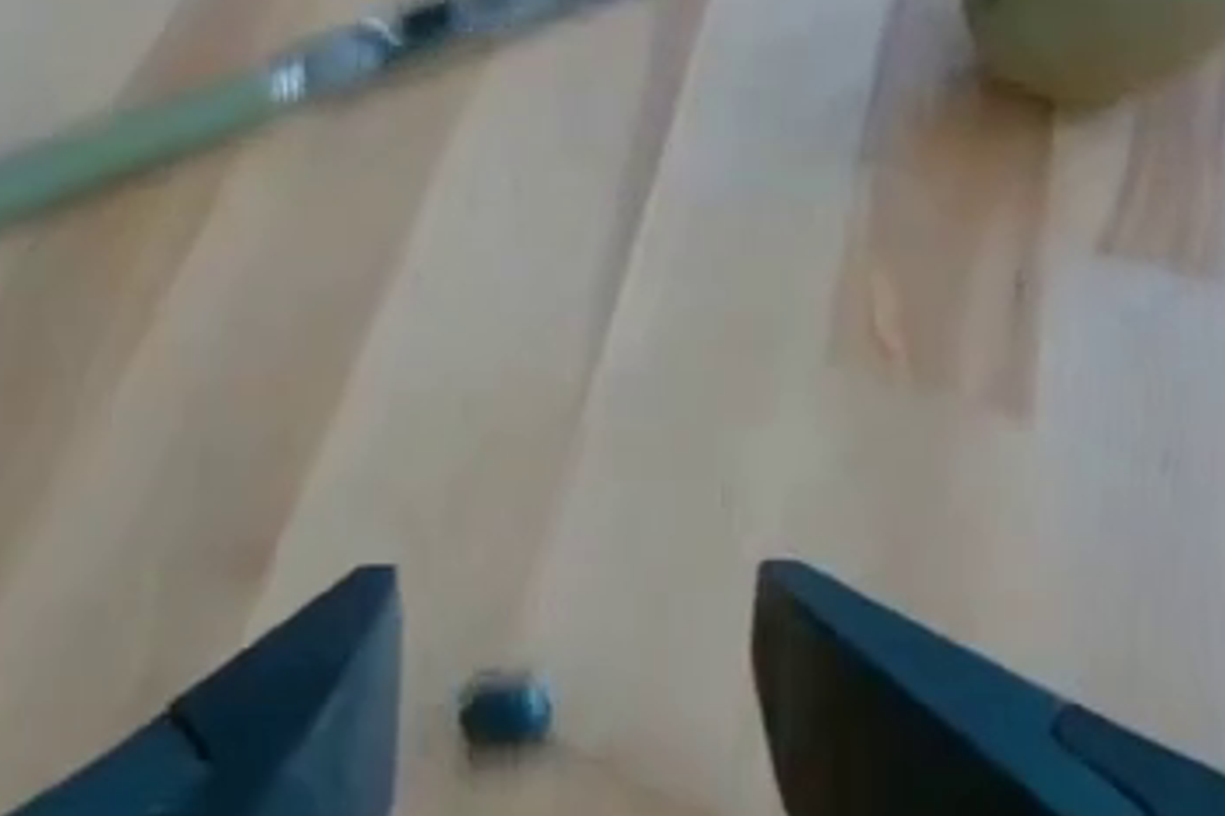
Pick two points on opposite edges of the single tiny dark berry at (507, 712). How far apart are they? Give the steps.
Actual size ≈ 1.6 cm
Edges: (456, 712), (551, 712)
Size in the image = 551 - 456 = 95 px
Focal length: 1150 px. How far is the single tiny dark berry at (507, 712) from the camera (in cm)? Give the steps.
Distance = focal length · actual size / size in the image = 1150 · 1.6 / 95 = 19.4 cm
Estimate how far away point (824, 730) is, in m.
0.088
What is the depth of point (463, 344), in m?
0.233
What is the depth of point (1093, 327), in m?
0.240
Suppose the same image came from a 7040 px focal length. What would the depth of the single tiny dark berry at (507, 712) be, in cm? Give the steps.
Distance = focal length · actual size / size in the image = 7040 · 1.6 / 95 = 118.6 cm
